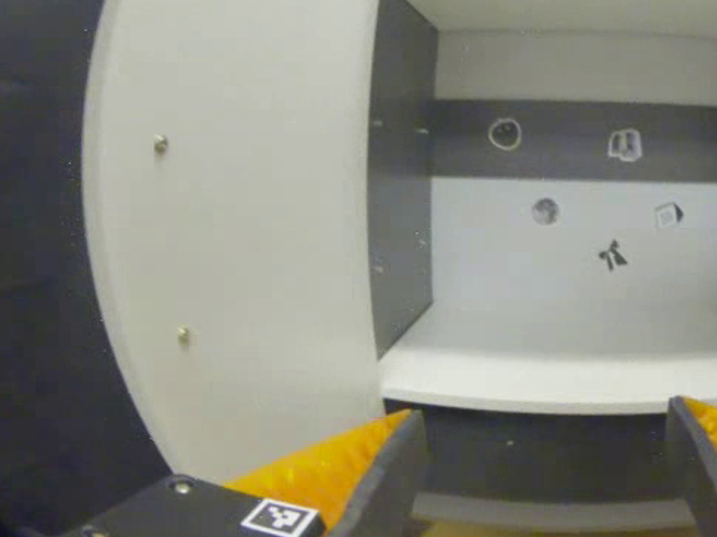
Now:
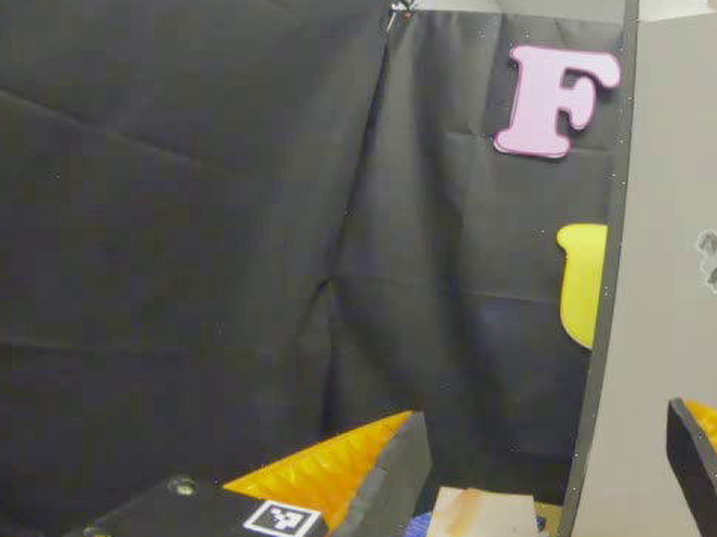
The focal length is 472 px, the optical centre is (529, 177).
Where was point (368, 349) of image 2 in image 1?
hidden
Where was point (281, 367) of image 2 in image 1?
hidden
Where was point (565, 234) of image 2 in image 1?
hidden
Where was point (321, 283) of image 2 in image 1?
hidden
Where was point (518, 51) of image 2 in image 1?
out of view
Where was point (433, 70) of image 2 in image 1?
out of view
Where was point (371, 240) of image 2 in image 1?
hidden
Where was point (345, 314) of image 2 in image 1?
hidden
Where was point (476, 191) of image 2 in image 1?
hidden
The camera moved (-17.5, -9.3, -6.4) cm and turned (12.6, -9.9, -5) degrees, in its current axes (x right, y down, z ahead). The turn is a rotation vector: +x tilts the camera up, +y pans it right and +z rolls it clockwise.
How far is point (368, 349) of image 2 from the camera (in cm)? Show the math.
In image 1: hidden, so can't triangulate
Depth: about 85.4 cm
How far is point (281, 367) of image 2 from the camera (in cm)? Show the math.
In image 1: hidden, so can't triangulate
Depth: about 75.5 cm
